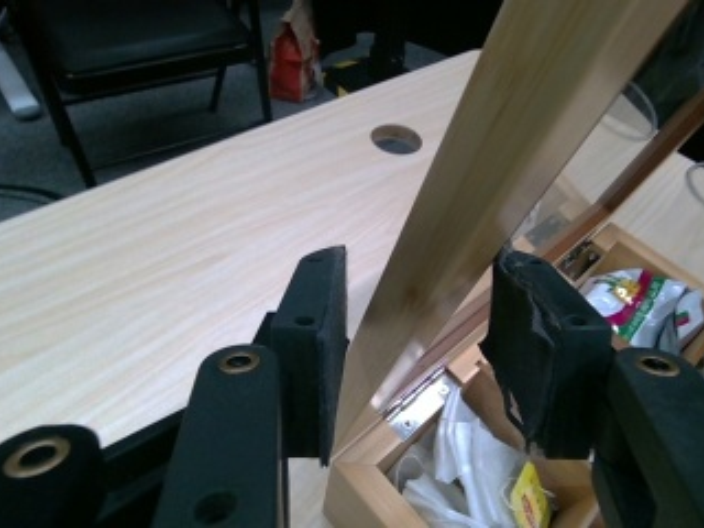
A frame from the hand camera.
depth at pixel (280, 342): 8 cm
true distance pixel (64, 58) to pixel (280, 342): 103 cm
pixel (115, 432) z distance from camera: 26 cm
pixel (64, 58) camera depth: 89 cm
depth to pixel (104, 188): 38 cm
